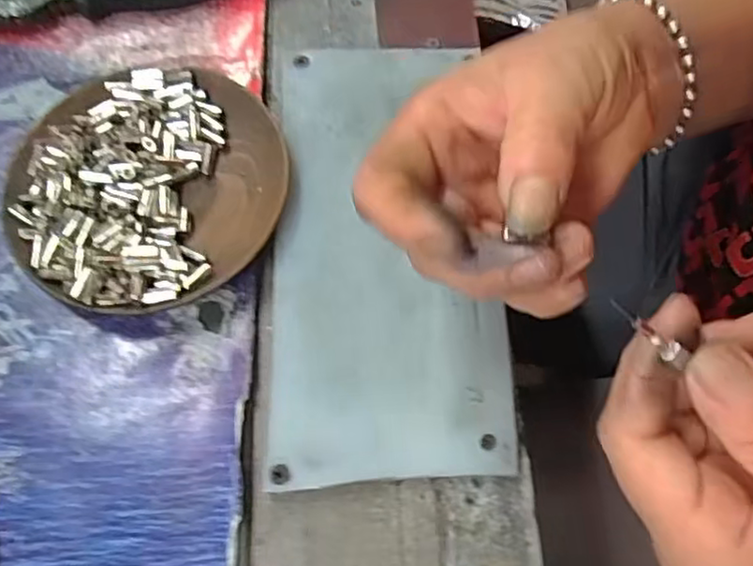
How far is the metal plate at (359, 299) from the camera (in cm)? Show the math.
Endpoints: (390, 50), (390, 479)
Actual size ≈ 18.2 cm
Apparent size = 479 − 50 = 429 px
Focal length ≈ 650 px
Depth = focal length × actual size ÷ apparent size = 650 × 18.2 ÷ 429 = 27.6 cm
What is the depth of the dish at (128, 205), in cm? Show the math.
Endpoints: (5, 191), (288, 191)
Actual size ≈ 12.2 cm
Apparent size = 288 − 5 = 283 px
Depth = focal length × actual size ÷ apparent size = 650 × 12.2 ÷ 283 = 28.0 cm
